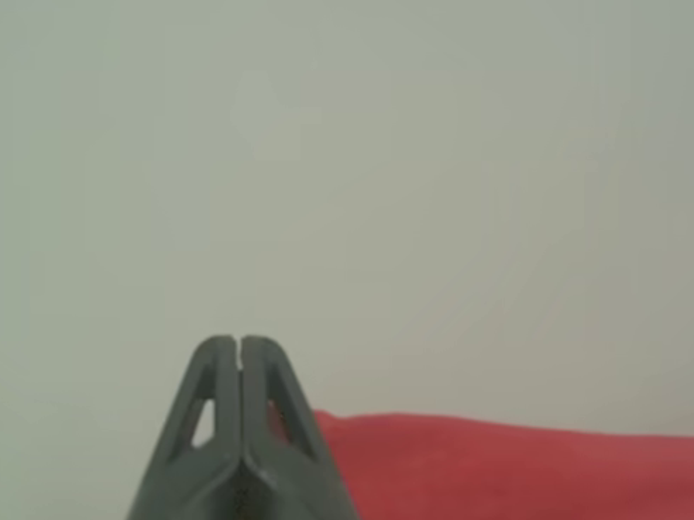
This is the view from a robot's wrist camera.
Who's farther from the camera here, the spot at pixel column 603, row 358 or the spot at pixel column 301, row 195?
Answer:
the spot at pixel column 603, row 358
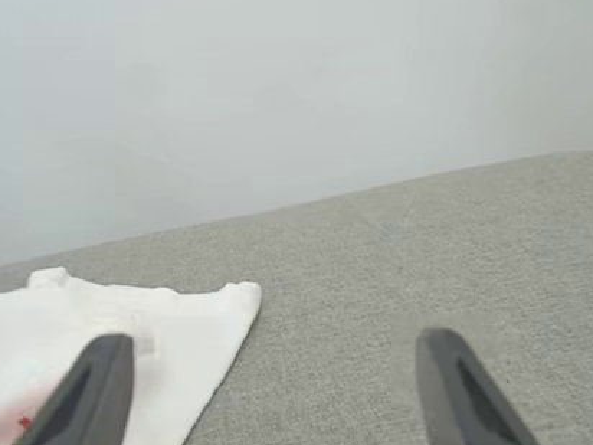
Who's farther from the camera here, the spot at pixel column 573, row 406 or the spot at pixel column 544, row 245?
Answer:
the spot at pixel column 544, row 245
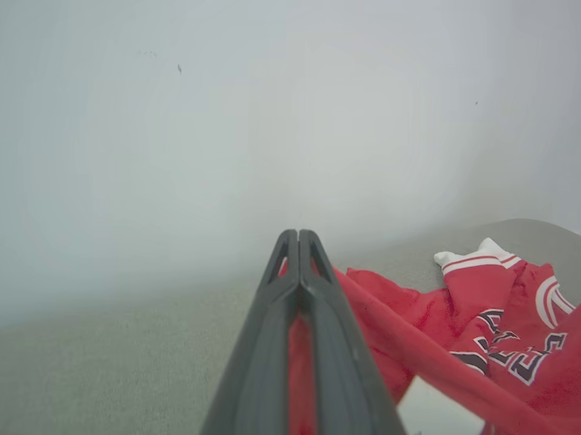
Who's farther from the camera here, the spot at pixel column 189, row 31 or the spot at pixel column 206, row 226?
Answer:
the spot at pixel column 206, row 226
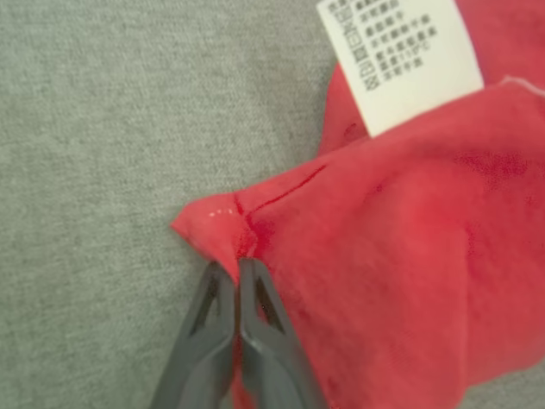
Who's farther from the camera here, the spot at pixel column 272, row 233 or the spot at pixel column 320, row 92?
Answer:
the spot at pixel column 320, row 92
